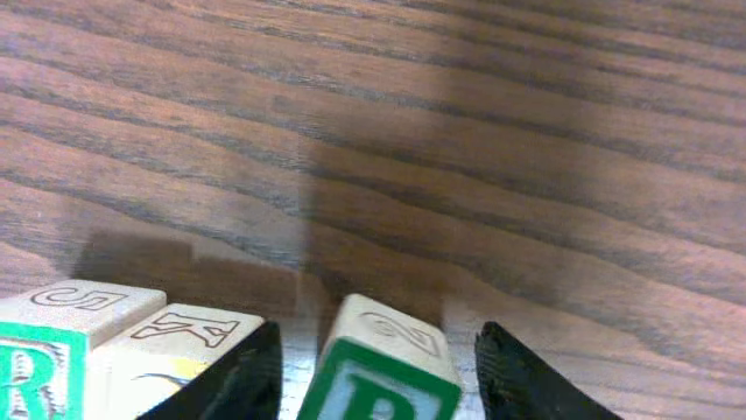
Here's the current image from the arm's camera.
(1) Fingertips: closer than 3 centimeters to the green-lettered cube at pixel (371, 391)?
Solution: yes
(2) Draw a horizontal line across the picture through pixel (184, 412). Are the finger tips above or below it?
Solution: above
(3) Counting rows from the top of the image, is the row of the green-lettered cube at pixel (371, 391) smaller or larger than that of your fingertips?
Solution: larger
